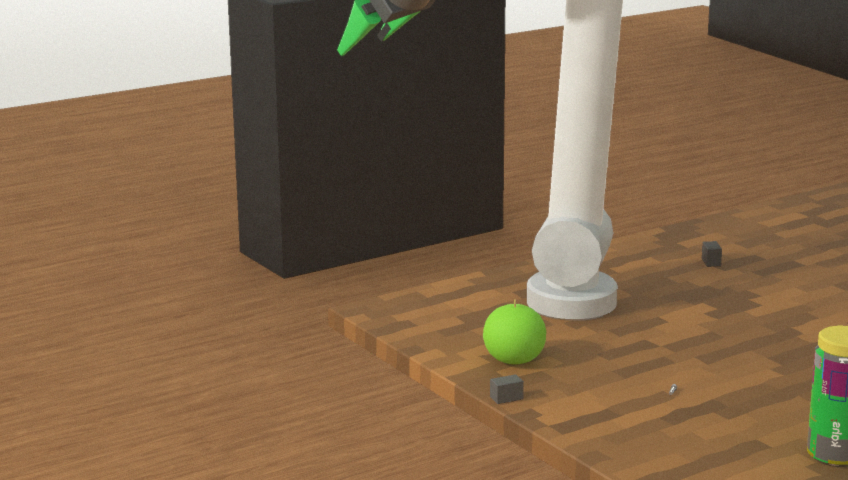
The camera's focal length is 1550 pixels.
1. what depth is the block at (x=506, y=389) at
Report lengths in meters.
1.89
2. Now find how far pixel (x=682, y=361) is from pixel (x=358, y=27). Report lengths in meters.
0.61
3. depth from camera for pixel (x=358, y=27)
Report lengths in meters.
2.06
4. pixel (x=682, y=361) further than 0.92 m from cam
yep
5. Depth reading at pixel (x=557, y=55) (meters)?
7.03
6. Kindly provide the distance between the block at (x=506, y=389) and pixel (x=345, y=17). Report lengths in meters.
2.50
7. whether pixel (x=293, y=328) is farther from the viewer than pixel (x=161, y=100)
nope
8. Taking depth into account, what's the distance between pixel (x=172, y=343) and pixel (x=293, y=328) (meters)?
0.31
